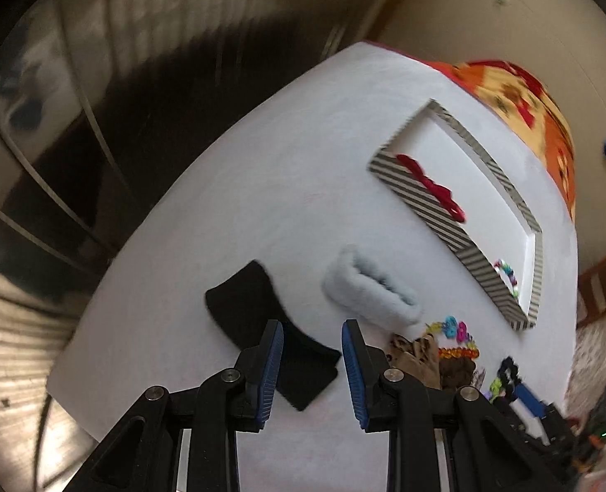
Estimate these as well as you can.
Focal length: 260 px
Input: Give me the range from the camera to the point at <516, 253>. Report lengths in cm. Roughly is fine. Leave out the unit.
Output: 32
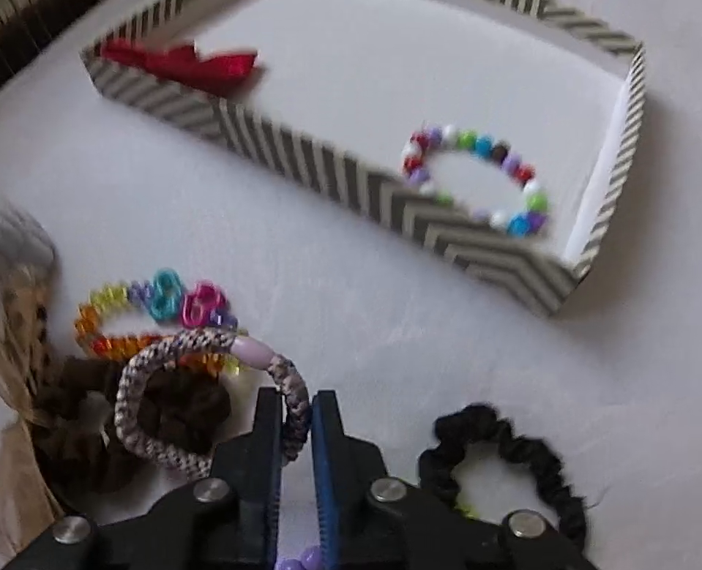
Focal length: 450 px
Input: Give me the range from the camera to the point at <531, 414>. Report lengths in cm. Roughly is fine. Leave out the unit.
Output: 16
